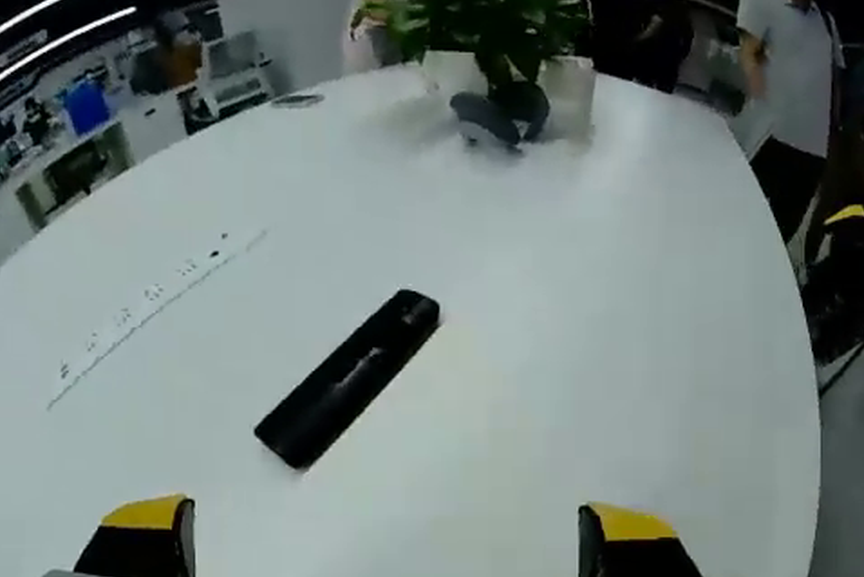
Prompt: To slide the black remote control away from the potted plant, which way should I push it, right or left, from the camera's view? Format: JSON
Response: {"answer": "left"}

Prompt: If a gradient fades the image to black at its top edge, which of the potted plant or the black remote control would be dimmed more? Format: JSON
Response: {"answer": "the potted plant"}

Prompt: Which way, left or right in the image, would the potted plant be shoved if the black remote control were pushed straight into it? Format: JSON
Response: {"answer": "right"}

